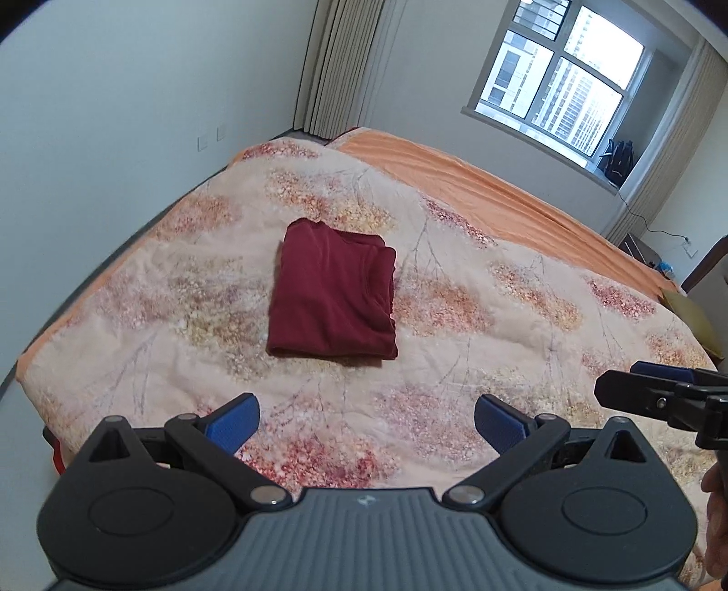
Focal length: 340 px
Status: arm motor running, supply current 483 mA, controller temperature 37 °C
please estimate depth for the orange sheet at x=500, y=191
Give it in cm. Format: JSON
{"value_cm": 139.1}
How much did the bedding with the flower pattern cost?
Can't tell from the photo.
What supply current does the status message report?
483 mA
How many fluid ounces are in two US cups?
Two US cups hold 16 US fluid ounces.
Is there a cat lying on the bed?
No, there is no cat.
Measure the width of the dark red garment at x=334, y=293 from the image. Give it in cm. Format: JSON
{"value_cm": 20.2}
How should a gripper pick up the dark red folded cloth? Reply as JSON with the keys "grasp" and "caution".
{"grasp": "pinch the folded layers together near one edge and lift slowly", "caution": "avoid catching the bedding underneath"}
